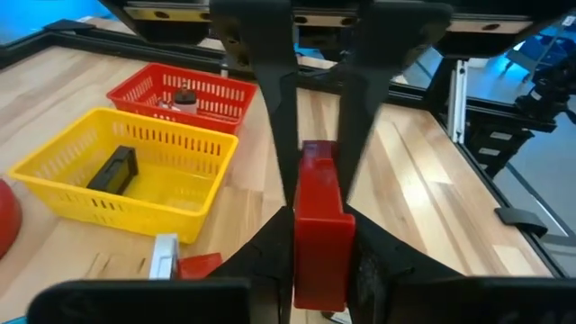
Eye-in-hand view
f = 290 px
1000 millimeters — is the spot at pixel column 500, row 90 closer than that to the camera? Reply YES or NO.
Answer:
NO
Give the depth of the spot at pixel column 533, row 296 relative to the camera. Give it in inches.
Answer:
1.4 inches
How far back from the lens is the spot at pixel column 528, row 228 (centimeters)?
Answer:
36.2 centimeters
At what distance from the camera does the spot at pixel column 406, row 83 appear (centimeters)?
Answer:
64.5 centimeters
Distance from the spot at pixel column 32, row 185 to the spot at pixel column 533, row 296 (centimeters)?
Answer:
29.3 centimeters
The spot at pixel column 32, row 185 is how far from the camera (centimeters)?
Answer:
22.0 centimeters
